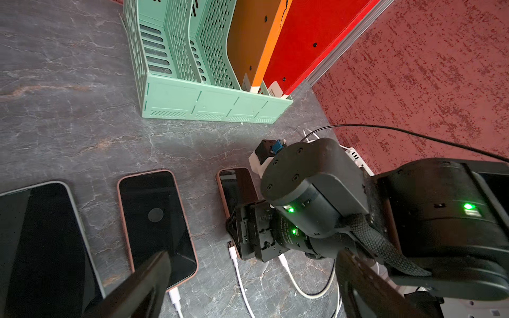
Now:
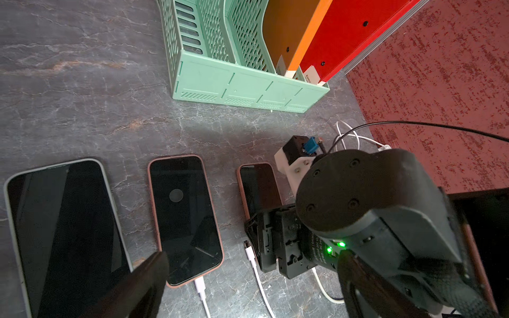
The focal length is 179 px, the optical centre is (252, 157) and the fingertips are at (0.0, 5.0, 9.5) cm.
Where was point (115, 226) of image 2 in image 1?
[84, 246]
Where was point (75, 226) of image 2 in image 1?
[39, 250]
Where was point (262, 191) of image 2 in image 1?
[242, 192]
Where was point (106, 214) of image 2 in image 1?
[74, 235]
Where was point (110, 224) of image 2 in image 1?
[78, 246]
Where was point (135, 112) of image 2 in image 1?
[103, 132]
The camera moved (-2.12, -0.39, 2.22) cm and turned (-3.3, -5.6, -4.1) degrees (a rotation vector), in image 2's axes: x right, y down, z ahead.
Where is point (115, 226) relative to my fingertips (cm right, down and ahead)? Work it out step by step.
Same point in image 1: (84, 246)
Lens distortion: small
Corrected for the turn = (84, 246) rotated by (3.3, 5.6, 4.1) degrees = (113, 217)
Shift in y = 217 - 226 = -9 px, too small to triangulate
Depth ≈ 19.5 cm
Right of the camera ≈ -15.0 cm
Down from the camera ≈ 7.0 cm
From the fingertips = (right, down, depth) - fingertips = (-15.0, 7.0, 19.5) - (0.0, 5.0, 9.5) = (-15.0, 2.0, 10.0) cm
Is that point where the fingertips would close? no
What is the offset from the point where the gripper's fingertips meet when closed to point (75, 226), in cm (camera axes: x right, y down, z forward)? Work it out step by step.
Same point in image 1: (39, 250)
Lens distortion: small, but non-square pixels can throw off triangulation
Depth ≈ 18.0 cm
Right of the camera ≈ -17.9 cm
Down from the camera ≈ 6.5 cm
From the fingertips = (right, down, depth) - fingertips = (-17.9, 6.5, 18.0) - (0.0, 5.0, 9.5) = (-17.9, 1.5, 8.5) cm
Is that point where the fingertips would close? no
